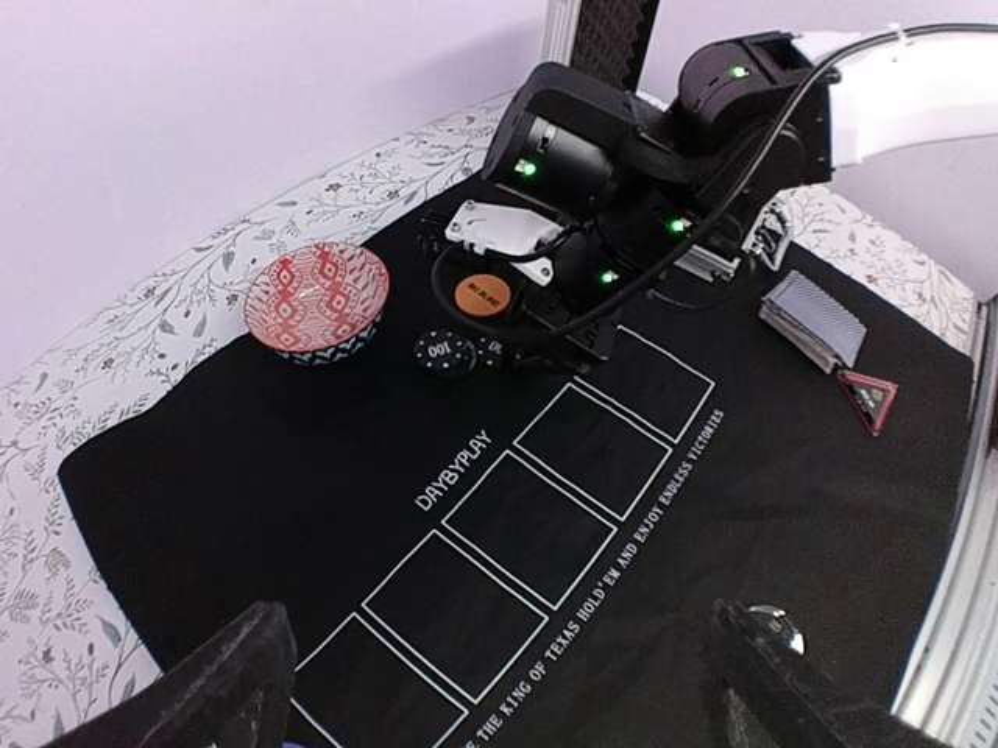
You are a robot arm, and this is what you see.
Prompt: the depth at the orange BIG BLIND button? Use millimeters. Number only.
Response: 460

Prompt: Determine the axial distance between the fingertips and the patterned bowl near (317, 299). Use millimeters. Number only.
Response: 360

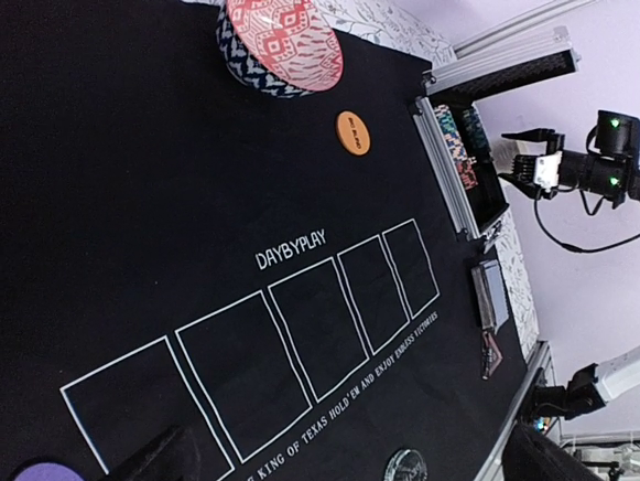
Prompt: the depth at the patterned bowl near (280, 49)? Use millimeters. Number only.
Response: 297

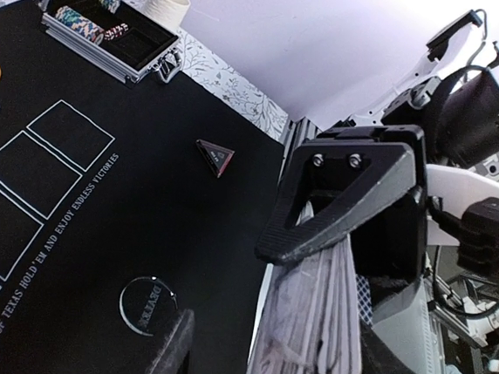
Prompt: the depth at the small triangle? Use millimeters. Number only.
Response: 455

